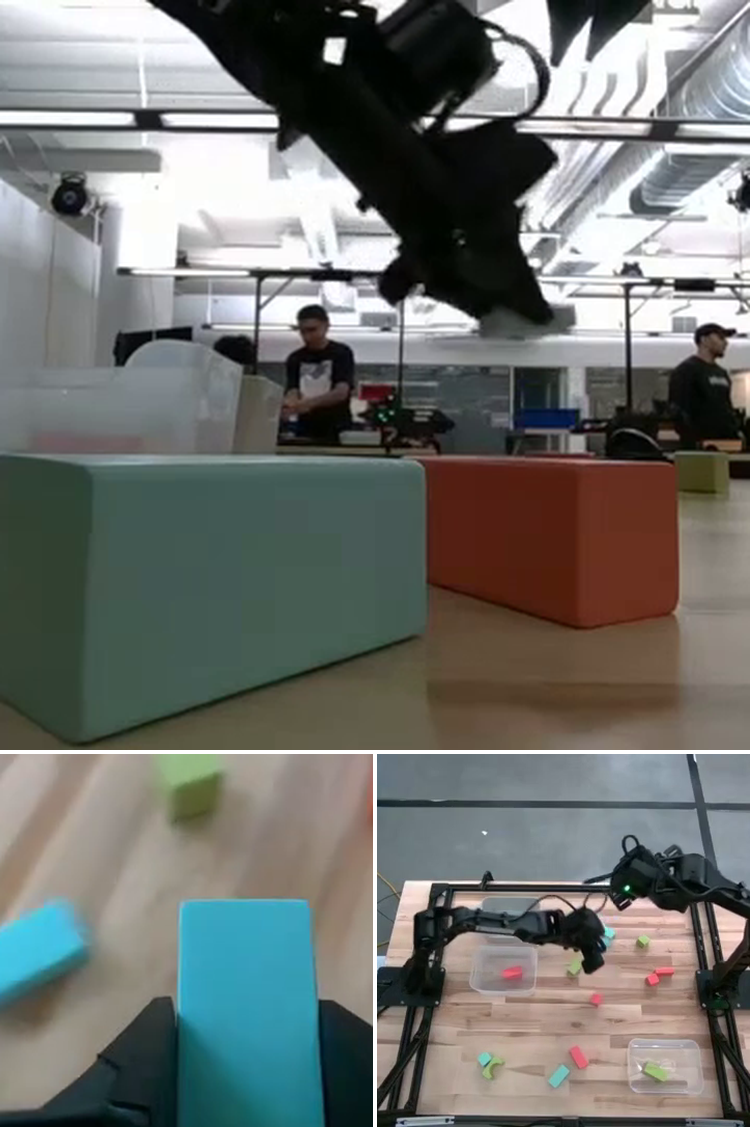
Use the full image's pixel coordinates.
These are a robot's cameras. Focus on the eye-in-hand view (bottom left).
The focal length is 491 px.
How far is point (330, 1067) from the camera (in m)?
0.091
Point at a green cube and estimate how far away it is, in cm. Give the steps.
Pixel: (188, 777)
Opposite edges: (162, 785), (222, 769)
Apparent size = sqrt((222 - 162)**2 + (785 - 769)**2) = 62 px
True size ~ 3.2 cm
Depth = focal length * true size / apparent size = 491 * 3.2 / 62 = 25.3 cm
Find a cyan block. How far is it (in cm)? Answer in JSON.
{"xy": [245, 1043], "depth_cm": 9.3}
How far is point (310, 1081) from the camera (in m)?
0.091
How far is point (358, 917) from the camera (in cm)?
26.0
